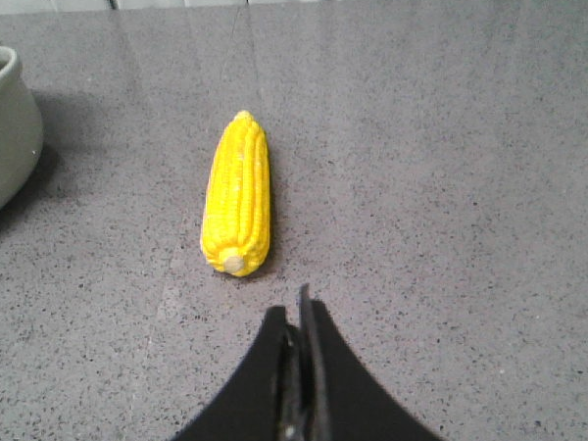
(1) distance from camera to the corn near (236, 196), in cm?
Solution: 34.4 centimeters
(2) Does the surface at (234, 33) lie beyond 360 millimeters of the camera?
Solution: yes
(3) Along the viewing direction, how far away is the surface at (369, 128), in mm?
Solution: 471 millimeters
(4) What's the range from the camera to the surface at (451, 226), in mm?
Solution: 378 millimeters
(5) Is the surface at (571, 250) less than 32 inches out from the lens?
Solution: yes
